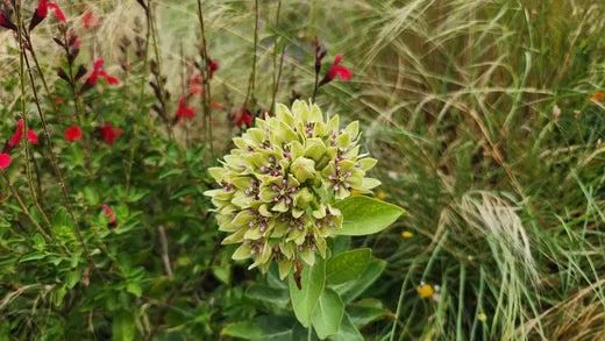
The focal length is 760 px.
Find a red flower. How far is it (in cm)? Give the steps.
Pixel: (95, 77)
Endpoints: (79, 91), (106, 72)
Size in pixels = sqrt((106 - 79)**2 + (91 - 72)**2) = 33 px
Real size ~ 2.2 cm
Depth = focal length * real size / size in pixels = 760 * 2.2 / 33 = 50.7 cm
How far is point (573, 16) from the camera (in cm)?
59.1
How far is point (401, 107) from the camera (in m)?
0.677
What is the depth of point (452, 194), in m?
0.582
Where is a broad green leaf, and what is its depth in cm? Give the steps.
Pixel: (365, 215)
Endpoints: (343, 217), (404, 212)
Size in pixels = sqrt((404 - 343)**2 + (217 - 212)**2) = 61 px
Real size ~ 3.4 cm
Depth = focal length * real size / size in pixels = 760 * 3.4 / 61 = 42.4 cm
